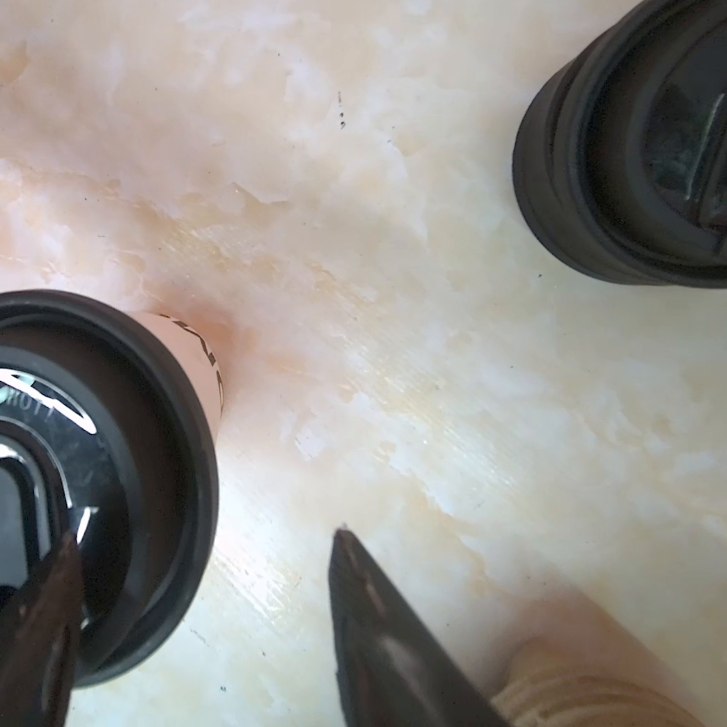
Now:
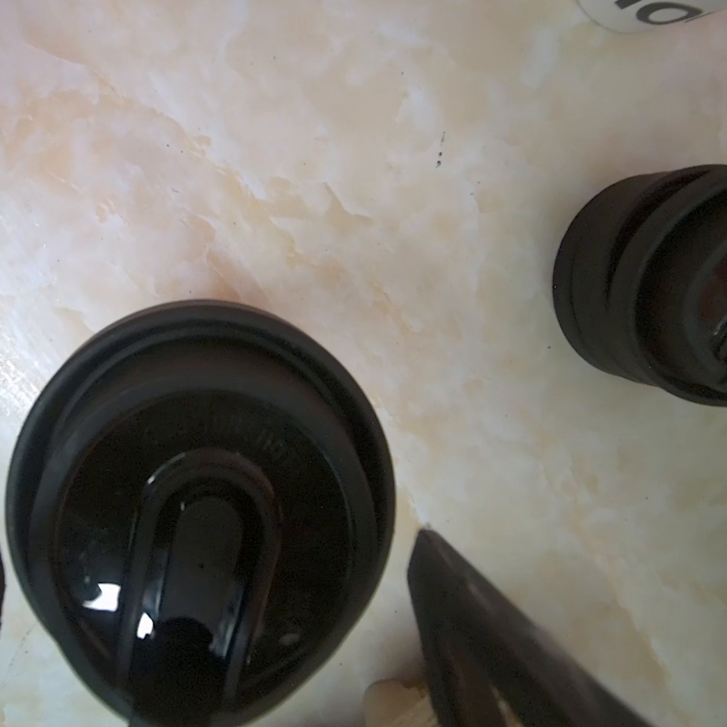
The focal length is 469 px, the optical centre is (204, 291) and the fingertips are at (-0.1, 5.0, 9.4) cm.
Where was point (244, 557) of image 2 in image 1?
[25, 512]
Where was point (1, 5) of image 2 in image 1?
out of view
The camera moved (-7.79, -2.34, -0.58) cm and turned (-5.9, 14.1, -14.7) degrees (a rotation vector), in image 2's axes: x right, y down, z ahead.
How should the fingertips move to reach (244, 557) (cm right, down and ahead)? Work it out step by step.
In image 1: (25, 512)
Lens distortion: small
Without the rotation = (25, 512) rotated by (5.9, -14.1, 14.7) degrees = (-165, 411)
Disparity in x = -165 - 244 = -409 px
Pixels from centre = -165 - 204 = -369 px
Depth = (focal length · move right - pixels from centre · move ahead) / disparity = (469 · (-7.79) - (-369) · (-0.58)) / (-409) = (-3653.51 - 214.02) / (-409) = -3867.53 / (-409) = 9.5 cm
Right of the camera ≈ 0.8 cm
Down from the camera ≈ 5.0 cm
Offset = (right, down, depth) - fingertips = (0.8, 5.0, 9.5) - (-0.1, 5.0, 9.4) = (0.9, 0.0, 0.1) cm
Between the fingers? yes
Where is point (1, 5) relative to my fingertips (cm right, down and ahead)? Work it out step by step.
In image 1: out of view, so can't triangulate
Depth by eye ≈ 19.8 cm
Right of the camera ≈ -8.6 cm
Down from the camera ≈ -11.3 cm
Offset = (right, down, depth) - fingertips = (-8.6, -11.3, 19.8) - (-0.1, 5.0, 9.4) = (-8.5, -16.3, 10.4) cm
Between the fingers? no
